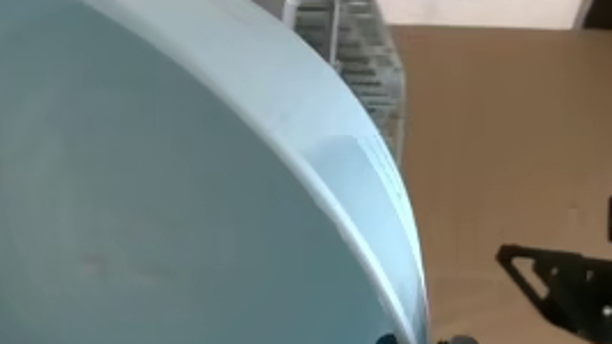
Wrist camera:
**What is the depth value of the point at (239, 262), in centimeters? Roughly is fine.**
12 centimeters

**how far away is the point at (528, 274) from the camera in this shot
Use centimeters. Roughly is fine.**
65 centimeters

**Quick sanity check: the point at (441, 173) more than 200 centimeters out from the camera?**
No

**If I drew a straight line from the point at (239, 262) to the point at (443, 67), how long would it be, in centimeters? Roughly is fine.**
112 centimeters

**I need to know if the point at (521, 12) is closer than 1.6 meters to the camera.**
Yes

